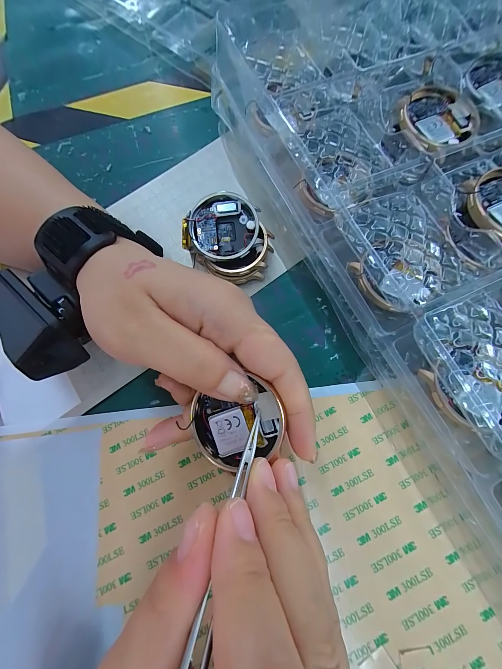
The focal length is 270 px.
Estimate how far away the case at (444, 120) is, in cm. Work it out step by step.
Edge pixels: (398, 120), (479, 120)
Physical size ≈ 4.9 cm
Size in pixels = 479 − 398 = 81 px
Distance from the camera = focal length × physical size / size in pixels = 270 × 4.9 / 81 = 16.3 cm
